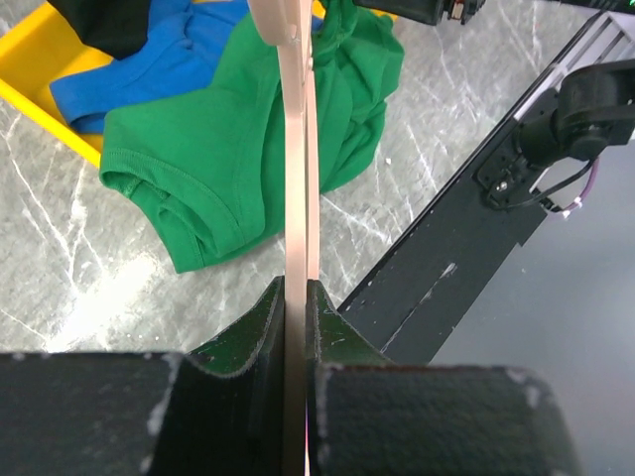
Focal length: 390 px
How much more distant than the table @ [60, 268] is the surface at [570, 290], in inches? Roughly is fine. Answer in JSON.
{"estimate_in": 6}
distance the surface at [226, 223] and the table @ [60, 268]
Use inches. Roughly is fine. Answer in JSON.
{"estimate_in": 7}
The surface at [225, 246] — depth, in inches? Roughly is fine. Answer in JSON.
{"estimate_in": 13}
